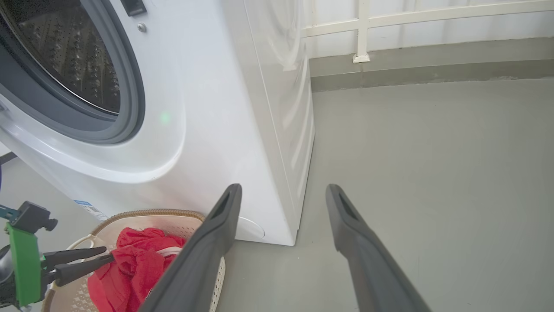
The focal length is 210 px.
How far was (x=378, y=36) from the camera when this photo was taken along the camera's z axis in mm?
810

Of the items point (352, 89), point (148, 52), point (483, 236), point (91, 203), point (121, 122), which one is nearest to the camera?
point (148, 52)

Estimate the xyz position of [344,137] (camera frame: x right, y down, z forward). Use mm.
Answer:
(201, -53, 629)

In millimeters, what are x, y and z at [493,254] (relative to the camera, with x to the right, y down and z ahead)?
(360, 164, 334)

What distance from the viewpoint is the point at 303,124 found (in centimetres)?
47.0

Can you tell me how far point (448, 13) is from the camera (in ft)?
2.237

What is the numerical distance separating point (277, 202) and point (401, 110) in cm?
58.5

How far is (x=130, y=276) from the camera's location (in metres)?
0.303

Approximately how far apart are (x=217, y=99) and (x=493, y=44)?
107.8 cm

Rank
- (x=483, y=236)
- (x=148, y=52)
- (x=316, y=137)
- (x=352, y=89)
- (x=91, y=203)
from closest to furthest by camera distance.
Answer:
(x=148, y=52) < (x=483, y=236) < (x=91, y=203) < (x=316, y=137) < (x=352, y=89)

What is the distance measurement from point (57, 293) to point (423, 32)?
49.06 inches

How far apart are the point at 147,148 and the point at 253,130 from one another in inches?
7.80

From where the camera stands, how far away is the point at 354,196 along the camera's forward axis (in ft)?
1.578

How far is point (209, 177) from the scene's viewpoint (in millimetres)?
303

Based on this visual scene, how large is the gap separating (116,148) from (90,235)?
7.89 inches

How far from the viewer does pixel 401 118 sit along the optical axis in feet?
2.126

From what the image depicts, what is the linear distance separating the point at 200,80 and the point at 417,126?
632 mm

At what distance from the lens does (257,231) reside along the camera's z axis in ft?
1.263

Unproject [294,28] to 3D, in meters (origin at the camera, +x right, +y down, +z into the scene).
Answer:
(0.033, -0.231, 0.386)

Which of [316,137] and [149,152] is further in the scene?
[316,137]

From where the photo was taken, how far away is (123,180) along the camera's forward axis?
14.96 inches

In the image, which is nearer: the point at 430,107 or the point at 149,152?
the point at 149,152

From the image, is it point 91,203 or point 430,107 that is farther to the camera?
point 430,107
